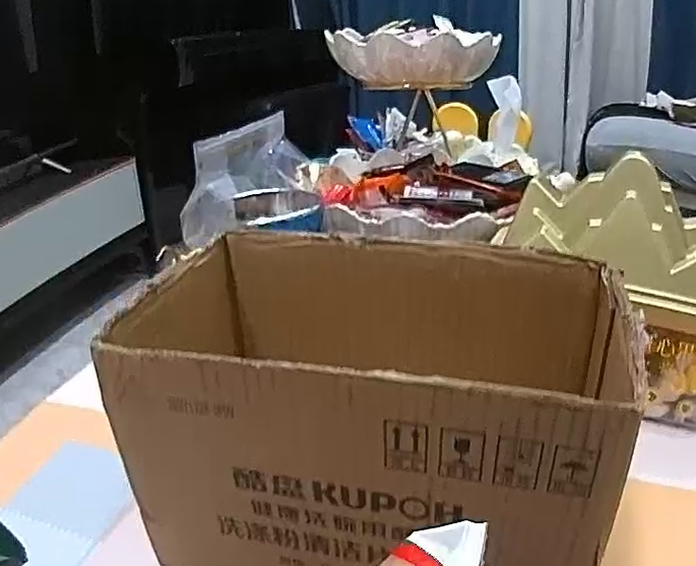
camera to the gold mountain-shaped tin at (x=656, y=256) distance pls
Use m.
0.41 m

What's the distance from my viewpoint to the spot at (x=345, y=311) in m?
0.38 m

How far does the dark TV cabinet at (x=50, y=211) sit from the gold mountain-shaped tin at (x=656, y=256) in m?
1.46 m

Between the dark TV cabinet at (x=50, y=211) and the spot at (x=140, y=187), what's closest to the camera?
the dark TV cabinet at (x=50, y=211)

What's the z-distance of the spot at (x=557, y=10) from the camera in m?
2.36 m

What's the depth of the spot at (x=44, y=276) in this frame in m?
1.49 m

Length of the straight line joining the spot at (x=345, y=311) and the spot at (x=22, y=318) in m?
1.33 m

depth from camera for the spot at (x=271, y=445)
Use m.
0.25 m

